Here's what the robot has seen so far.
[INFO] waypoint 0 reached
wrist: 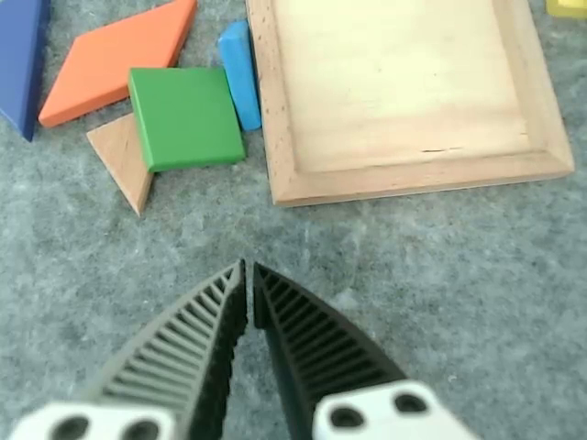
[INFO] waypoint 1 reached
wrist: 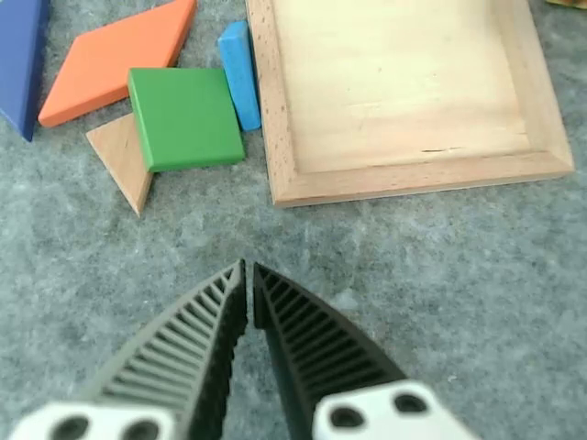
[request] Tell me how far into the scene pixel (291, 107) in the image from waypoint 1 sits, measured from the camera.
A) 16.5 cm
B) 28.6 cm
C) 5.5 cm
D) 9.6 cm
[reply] A
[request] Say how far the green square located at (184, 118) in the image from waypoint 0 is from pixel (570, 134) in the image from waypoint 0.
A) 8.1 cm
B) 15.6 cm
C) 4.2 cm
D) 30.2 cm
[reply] B
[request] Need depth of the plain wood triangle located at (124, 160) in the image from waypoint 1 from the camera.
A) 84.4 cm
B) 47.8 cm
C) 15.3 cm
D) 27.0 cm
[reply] C
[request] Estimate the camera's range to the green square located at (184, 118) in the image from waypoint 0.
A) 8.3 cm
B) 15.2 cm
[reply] B
